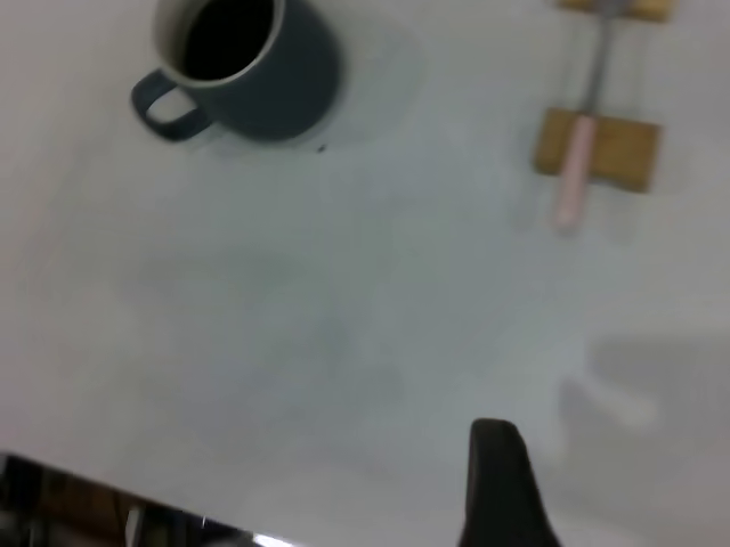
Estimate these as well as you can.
Taking depth into account, what's the distance between the spot at pixel (273, 246) and the spot at pixel (272, 133) in mm?
70
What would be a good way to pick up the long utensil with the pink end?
Grip across its handle and lift straight up
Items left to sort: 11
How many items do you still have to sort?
There are 11 items left to sort.
camera to the spot at (576, 171) distance pls
Use mm.
371
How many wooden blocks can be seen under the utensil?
There are two wooden blocks in view.
Distance from the spot at pixel (394, 228) to the spot at (576, 171) in mm?
111
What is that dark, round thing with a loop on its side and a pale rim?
A mug
